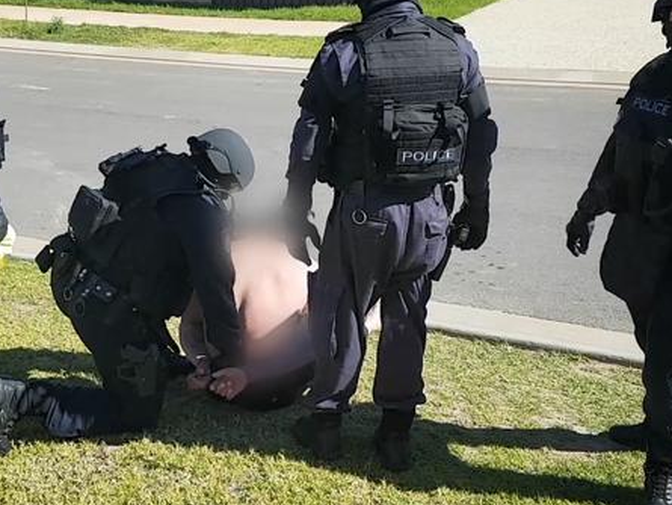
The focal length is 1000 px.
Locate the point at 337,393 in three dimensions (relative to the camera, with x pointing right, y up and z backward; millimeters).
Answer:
(5, -534, -3775)

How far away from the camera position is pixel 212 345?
3821mm

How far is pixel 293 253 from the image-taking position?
3694mm

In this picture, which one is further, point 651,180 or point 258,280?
point 258,280

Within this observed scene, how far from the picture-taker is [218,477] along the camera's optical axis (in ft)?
12.2

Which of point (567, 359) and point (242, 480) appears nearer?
point (242, 480)

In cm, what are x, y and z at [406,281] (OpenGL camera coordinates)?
(26, -11, -365)

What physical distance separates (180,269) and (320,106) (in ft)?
2.79

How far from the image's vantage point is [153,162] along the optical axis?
372 centimetres

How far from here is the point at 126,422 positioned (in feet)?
12.8

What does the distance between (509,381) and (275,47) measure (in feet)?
36.9

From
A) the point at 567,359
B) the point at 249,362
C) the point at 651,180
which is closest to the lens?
the point at 651,180

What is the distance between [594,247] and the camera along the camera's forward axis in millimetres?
6749

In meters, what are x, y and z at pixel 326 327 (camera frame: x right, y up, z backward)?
(-0.03, -0.28, -3.70)

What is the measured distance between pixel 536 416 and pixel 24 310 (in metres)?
2.76

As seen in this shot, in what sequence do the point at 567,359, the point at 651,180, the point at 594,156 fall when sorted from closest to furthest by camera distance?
1. the point at 651,180
2. the point at 567,359
3. the point at 594,156

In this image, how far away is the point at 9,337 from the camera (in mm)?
4953

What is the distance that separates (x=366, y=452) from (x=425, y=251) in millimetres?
901

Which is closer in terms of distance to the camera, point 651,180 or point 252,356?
point 651,180

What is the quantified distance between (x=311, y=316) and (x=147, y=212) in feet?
2.37

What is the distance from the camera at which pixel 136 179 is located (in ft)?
12.2

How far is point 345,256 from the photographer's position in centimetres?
361

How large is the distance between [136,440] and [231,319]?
67 centimetres
